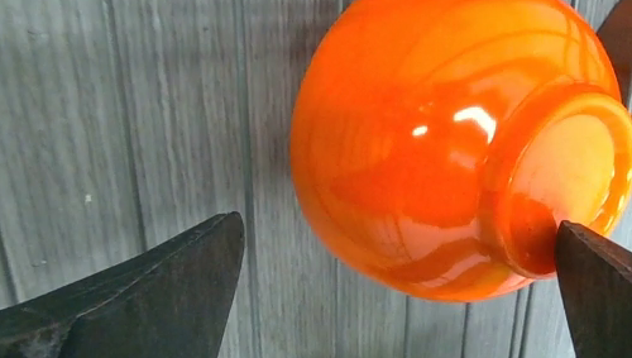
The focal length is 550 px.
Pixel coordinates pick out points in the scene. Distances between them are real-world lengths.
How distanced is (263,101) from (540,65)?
0.09 metres

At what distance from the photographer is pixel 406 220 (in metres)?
0.13

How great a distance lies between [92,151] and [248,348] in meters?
0.09

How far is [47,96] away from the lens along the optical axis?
0.507 feet

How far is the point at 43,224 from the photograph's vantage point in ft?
0.54

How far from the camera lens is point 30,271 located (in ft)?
0.55

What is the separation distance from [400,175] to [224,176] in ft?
0.24

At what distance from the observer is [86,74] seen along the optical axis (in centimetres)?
15.7

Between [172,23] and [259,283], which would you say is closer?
[172,23]

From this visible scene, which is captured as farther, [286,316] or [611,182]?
[286,316]

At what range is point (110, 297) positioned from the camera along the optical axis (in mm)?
95

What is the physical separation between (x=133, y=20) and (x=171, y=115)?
0.03 metres

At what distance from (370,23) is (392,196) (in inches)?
1.71

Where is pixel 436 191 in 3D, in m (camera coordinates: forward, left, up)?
(0.129, -0.029, -0.003)

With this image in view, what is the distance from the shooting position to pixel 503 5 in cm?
13.0

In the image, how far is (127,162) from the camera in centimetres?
16.9

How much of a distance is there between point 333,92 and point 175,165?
63 mm

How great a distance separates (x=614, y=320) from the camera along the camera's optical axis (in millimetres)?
100

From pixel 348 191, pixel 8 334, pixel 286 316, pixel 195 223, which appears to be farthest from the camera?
pixel 286 316

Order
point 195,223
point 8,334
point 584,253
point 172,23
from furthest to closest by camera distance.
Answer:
point 195,223, point 172,23, point 584,253, point 8,334

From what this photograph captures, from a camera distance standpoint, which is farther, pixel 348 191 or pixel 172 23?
pixel 172 23

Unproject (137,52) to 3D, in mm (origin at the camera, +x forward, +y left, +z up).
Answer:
(160, 49, 35)

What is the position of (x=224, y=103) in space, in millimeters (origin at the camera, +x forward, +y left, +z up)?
(175, 28, 24)
